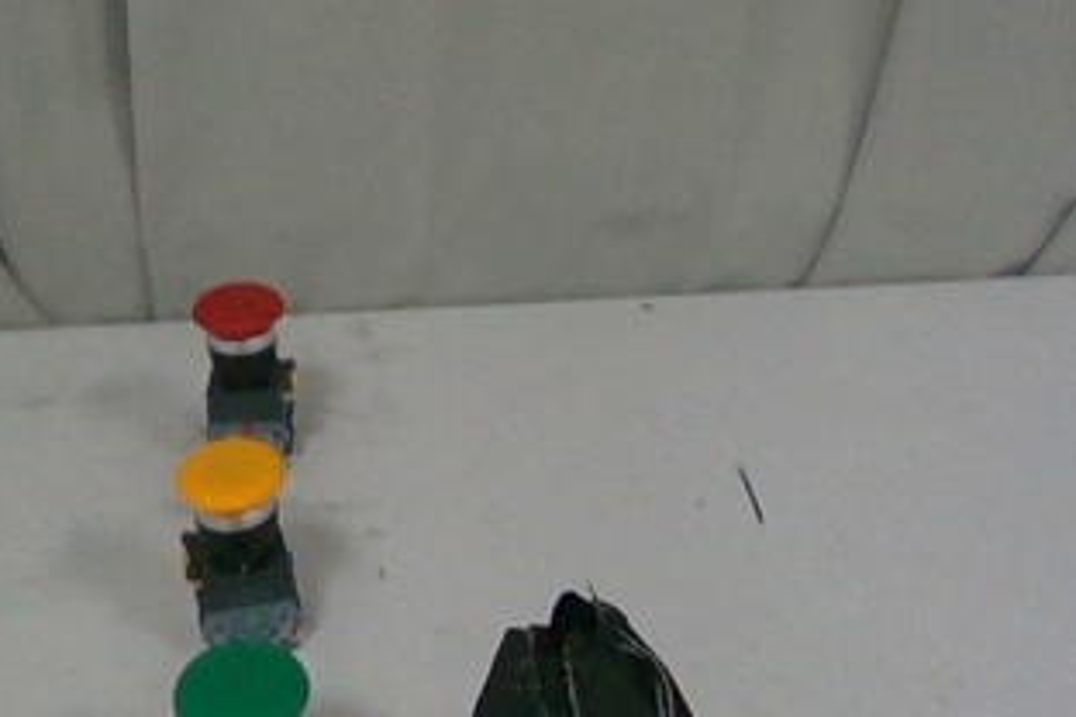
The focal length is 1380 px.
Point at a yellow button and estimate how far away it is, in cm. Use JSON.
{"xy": [229, 477], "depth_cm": 46.3}
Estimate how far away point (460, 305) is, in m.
0.695
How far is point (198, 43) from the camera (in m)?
0.586
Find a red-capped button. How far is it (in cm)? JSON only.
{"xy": [236, 311], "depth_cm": 55.7}
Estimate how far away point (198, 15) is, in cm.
57.8
